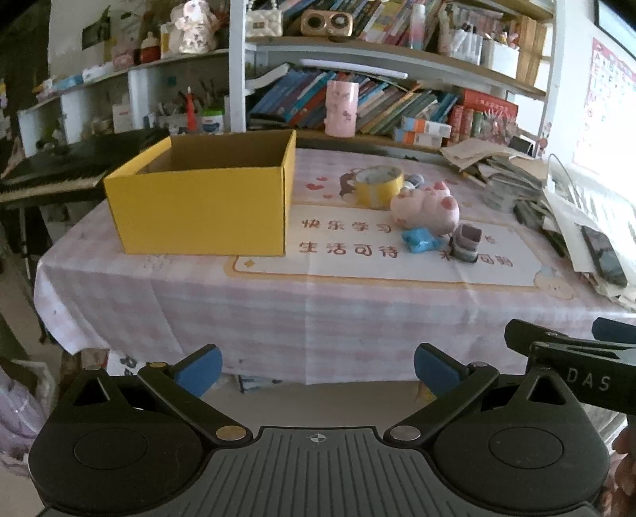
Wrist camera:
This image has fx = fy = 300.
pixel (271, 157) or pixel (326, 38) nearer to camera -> Pixel (271, 157)
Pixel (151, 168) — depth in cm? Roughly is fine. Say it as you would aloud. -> Forty centimetres
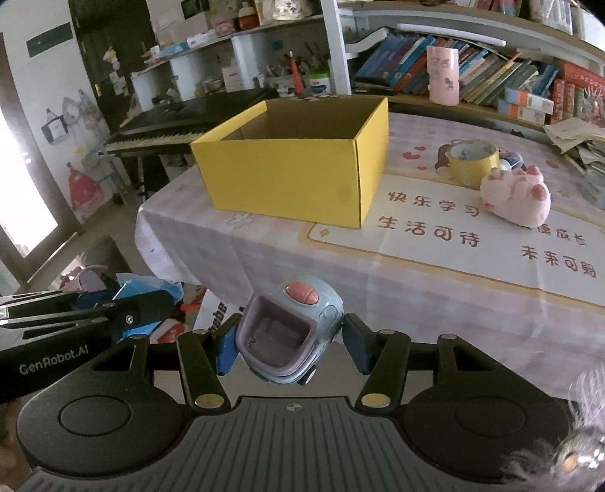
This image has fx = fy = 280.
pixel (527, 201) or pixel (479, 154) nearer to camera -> Pixel (527, 201)
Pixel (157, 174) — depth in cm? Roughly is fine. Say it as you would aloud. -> One hundred sixty-eight centimetres
